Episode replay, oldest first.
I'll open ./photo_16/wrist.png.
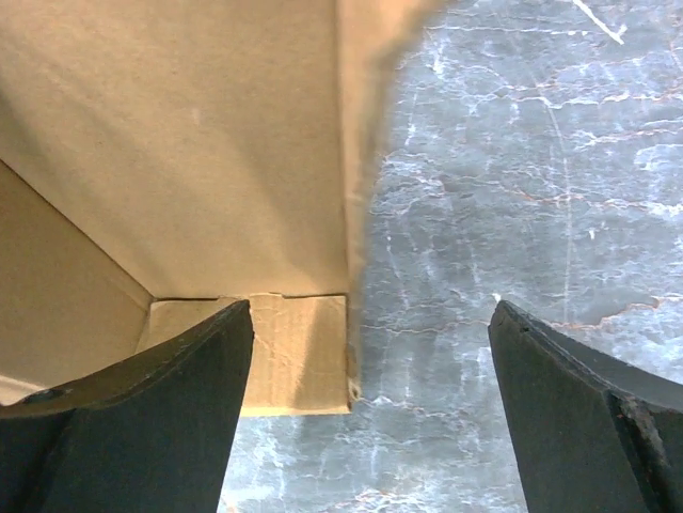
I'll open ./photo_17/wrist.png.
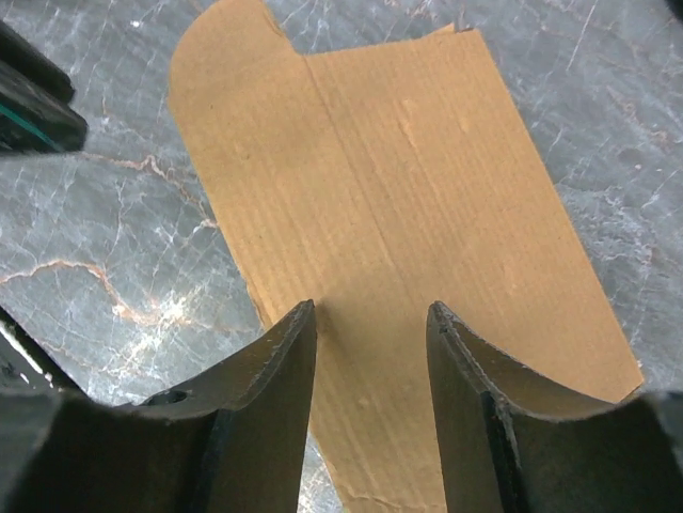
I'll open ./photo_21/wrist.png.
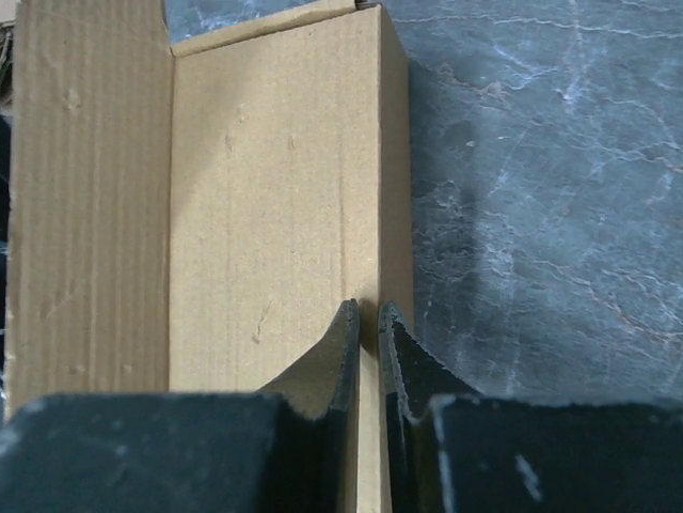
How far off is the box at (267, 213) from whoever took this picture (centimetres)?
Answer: 17.1
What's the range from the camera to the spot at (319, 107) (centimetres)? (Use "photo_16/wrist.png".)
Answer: 10.8
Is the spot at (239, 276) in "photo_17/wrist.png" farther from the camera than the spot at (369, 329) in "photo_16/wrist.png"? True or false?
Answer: true
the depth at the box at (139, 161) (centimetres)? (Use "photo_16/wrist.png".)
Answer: 12.6
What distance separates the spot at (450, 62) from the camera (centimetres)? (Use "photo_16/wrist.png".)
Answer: 23.7
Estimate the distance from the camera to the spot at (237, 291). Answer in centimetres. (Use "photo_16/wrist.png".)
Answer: 20.8
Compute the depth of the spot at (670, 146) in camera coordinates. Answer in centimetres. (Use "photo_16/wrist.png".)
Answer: 22.3
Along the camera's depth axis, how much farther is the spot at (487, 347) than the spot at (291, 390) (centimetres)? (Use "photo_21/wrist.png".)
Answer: 9.8
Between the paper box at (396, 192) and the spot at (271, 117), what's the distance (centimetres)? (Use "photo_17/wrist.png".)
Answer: 5.1
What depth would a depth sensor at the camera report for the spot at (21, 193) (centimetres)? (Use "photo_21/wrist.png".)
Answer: 15.1
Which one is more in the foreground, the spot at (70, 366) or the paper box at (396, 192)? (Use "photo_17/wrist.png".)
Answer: paper box at (396, 192)
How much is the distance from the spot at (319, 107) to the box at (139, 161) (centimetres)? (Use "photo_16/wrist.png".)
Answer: 5.3
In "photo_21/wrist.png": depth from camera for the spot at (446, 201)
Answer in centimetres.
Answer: 18.6
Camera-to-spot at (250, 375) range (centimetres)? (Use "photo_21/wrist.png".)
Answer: 17.0
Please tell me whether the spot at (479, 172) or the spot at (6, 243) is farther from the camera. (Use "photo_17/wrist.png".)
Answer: spot at (6, 243)
